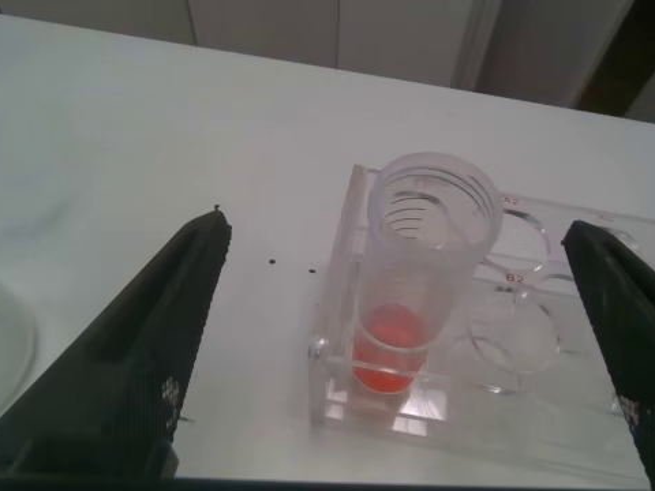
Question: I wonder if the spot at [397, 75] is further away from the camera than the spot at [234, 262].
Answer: yes

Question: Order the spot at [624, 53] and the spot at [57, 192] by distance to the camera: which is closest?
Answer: spot at [57, 192]

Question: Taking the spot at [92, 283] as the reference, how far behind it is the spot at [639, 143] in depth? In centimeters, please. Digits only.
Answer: 7.6

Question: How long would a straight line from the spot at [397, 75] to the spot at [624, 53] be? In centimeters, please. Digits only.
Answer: 106.6

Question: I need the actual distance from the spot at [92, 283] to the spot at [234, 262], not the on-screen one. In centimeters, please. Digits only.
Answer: 6.6

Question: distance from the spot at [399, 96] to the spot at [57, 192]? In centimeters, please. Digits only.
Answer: 21.8

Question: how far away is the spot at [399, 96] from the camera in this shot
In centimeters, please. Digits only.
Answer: 30.8

